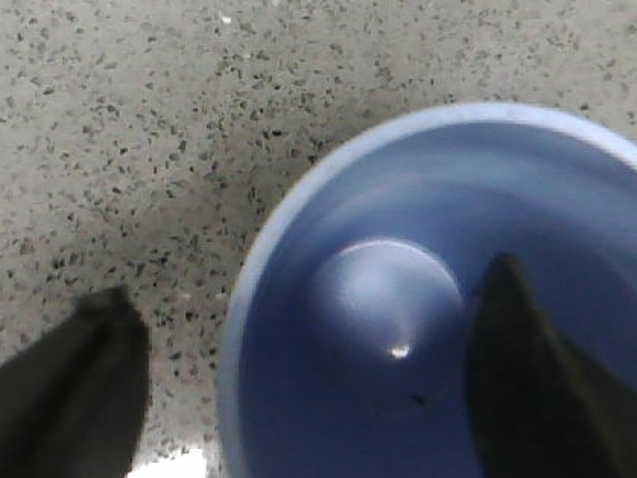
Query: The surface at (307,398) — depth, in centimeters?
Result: The depth is 17.7 centimeters.
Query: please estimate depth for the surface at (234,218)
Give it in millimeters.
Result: It's about 211 millimeters away.
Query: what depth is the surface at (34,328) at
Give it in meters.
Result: It's roughly 0.206 meters from the lens.
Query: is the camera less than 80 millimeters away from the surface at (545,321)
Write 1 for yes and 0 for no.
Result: 0
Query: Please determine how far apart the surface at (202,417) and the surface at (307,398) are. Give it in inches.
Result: Just about 1.7 inches.
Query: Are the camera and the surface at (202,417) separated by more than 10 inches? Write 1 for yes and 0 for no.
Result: 0
